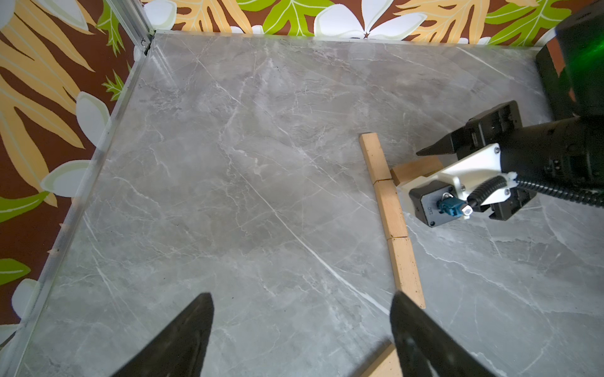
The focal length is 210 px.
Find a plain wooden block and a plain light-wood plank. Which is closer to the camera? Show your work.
Plain wooden block: at (378, 169), depth ≈ 30.6 cm
Plain light-wood plank: at (407, 283), depth ≈ 24.9 cm
Depths: 24.9 < 30.6
Closer to the camera: plain light-wood plank
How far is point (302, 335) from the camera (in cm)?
23.7
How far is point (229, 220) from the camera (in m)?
0.283
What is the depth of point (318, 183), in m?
0.309
